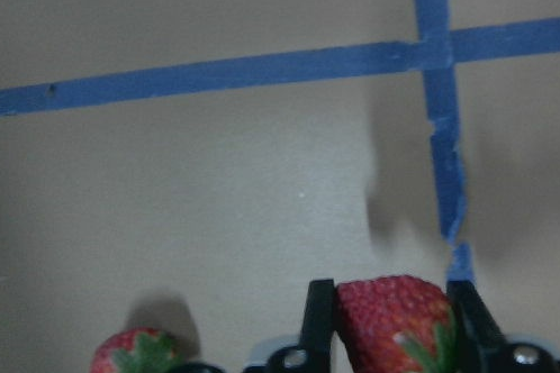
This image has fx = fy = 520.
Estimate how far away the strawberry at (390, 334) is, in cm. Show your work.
Actual span ~ 2.9 cm
Opposite edges: (339, 334), (454, 334)
Span in pixels = 454 - 339 = 115 px
Depth = focal length * actual span / span in pixels = 520 * 2.9 / 115 = 13.1 cm
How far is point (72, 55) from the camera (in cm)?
18.4
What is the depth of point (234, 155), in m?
0.181
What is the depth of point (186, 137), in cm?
18.3
